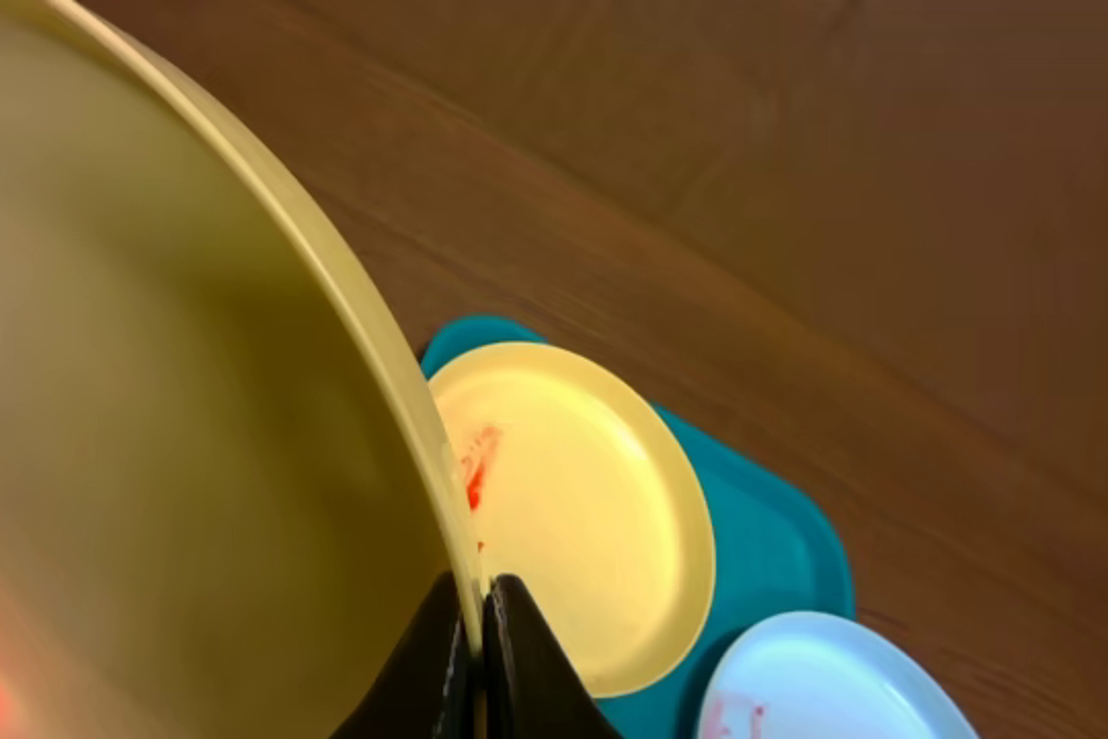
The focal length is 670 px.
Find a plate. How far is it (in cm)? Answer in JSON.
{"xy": [575, 469], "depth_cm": 37.1}
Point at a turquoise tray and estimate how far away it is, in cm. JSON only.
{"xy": [780, 557], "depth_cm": 41.2}
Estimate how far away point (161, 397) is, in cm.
12.0
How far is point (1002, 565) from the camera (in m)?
0.53
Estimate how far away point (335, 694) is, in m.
0.12
